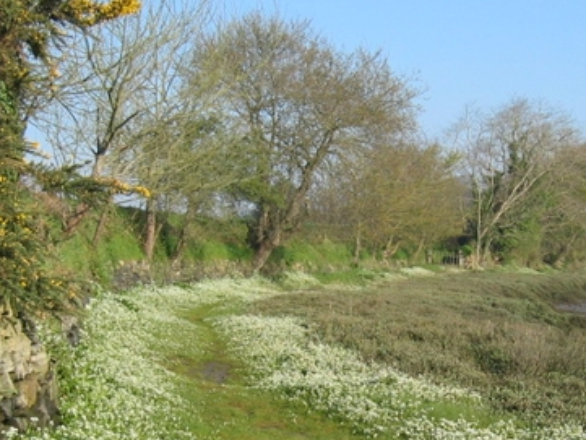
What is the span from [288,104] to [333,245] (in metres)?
13.4

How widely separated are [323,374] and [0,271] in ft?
26.7

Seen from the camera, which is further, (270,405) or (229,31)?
(229,31)

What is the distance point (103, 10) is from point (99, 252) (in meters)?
20.0

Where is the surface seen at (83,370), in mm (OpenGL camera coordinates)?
(-3036, -2215, -13320)

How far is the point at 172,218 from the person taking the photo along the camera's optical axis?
42.8 metres

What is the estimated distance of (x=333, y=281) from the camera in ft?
159

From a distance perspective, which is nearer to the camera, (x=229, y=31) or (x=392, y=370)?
(x=392, y=370)

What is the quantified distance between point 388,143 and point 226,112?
13.3m

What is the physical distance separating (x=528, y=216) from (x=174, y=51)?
5246cm

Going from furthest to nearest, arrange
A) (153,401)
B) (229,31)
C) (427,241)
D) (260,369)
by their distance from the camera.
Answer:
1. (427,241)
2. (229,31)
3. (260,369)
4. (153,401)

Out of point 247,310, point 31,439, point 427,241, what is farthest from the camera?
point 427,241

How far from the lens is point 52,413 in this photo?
10796mm

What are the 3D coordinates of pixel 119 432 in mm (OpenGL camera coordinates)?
(-2016, -2486, -10546)

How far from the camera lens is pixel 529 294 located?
170 ft

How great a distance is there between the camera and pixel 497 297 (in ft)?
140

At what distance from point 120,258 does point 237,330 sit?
11.4m

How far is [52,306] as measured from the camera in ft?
35.1

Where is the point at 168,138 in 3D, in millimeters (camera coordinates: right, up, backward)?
(-3842, 2484, -28912)

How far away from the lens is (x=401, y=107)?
47.9 metres

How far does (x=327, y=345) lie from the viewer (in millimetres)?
21657

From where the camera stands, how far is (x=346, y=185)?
4962 centimetres

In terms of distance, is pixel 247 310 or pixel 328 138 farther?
pixel 328 138
